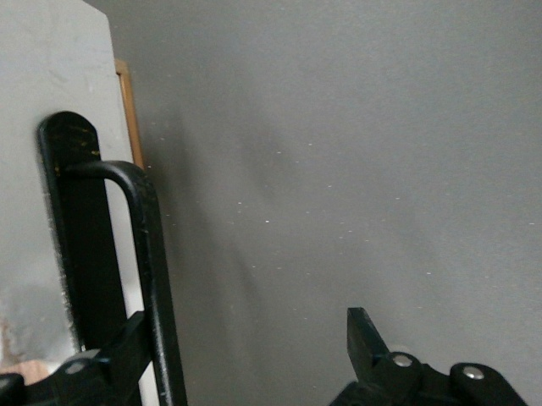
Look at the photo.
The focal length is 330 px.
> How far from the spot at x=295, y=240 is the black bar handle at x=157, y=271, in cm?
16.5cm
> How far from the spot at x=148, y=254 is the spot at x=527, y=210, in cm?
26.6cm
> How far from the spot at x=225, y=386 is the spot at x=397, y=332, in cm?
17.6cm
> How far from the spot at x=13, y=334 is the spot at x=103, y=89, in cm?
12.1cm
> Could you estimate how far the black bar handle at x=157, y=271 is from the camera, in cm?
13.4cm
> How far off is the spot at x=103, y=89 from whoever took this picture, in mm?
172mm
